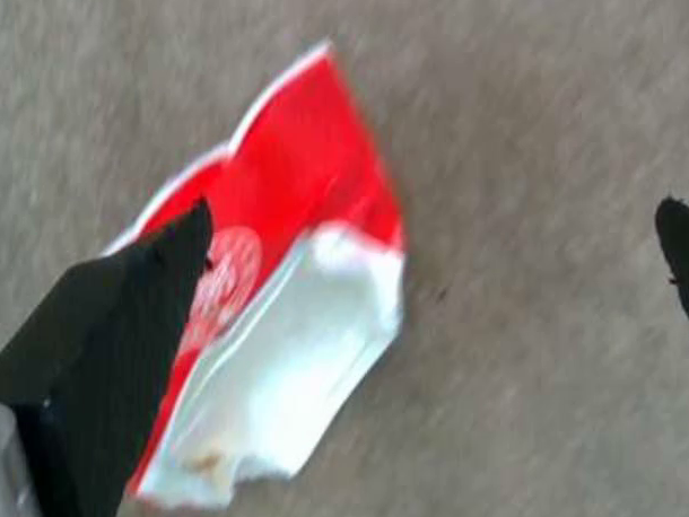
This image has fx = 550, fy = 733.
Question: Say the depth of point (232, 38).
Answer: 0.276 metres

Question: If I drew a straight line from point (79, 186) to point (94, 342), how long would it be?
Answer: 0.210 metres

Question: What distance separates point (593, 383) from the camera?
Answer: 0.203 metres

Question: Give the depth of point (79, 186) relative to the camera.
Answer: 0.270 metres

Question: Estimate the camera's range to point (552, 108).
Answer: 0.232 metres

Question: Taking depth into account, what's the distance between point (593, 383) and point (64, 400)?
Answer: 0.185 metres

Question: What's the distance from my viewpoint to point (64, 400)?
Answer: 0.075 metres

